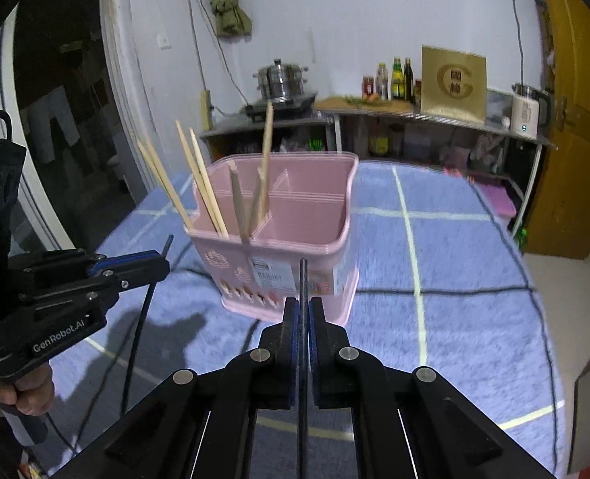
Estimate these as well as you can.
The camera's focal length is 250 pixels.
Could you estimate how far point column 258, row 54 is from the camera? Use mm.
It's about 1271 mm away.

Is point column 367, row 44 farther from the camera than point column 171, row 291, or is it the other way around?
Farther: point column 367, row 44

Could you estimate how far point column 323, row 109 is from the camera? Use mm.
983 mm or so.

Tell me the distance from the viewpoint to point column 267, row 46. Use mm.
The camera is 1218 mm from point column 267, row 46.

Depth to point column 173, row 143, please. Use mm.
1084 mm from the camera.

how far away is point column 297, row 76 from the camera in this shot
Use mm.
It's 1086 mm away.

